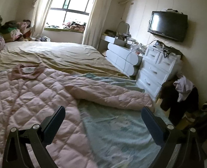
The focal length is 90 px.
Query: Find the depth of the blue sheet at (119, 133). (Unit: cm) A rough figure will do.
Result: 30 centimeters or so.
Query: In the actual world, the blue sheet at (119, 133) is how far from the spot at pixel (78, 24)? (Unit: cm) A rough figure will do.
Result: roughly 286 centimeters
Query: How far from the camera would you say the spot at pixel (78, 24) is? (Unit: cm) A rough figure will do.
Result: Approximately 228 centimeters.
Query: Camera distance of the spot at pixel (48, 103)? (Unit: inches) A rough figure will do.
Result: 12 inches, roughly.
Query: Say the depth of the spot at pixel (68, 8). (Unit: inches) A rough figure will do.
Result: Roughly 89 inches.
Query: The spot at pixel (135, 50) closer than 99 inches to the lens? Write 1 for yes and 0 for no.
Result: 1
